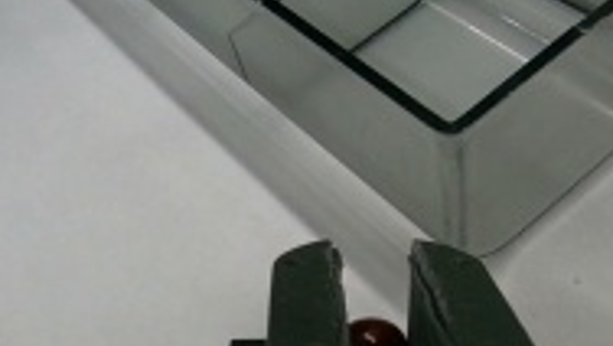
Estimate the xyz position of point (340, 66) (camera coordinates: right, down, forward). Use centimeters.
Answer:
(0.5, -1.5, 10.5)

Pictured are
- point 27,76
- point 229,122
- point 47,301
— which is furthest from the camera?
point 27,76

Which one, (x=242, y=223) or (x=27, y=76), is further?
(x=27, y=76)

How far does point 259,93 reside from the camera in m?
0.153

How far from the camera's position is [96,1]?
202 millimetres

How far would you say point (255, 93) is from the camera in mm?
168

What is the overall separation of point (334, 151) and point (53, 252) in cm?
6.4

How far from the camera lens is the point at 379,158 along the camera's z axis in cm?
11.6

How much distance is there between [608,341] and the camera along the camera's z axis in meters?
0.115

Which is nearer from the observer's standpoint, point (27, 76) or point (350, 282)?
point (350, 282)

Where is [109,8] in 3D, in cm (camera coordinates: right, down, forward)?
(-5.4, -4.4, 19.9)

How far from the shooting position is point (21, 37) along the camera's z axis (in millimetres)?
199

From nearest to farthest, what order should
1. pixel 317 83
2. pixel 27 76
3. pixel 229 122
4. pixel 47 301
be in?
pixel 317 83 < pixel 47 301 < pixel 229 122 < pixel 27 76

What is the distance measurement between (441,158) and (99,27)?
0.128 m

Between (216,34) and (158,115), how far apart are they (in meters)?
0.031

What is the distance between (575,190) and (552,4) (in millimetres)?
46

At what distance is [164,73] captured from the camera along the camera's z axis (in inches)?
7.02

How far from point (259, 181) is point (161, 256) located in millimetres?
26

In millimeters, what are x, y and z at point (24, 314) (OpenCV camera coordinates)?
(-58, 29, 142)

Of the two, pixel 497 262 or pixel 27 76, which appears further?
pixel 27 76

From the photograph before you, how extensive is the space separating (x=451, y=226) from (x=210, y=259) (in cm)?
5.2

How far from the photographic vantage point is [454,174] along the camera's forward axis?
0.098 meters

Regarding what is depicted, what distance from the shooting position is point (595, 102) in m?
0.115
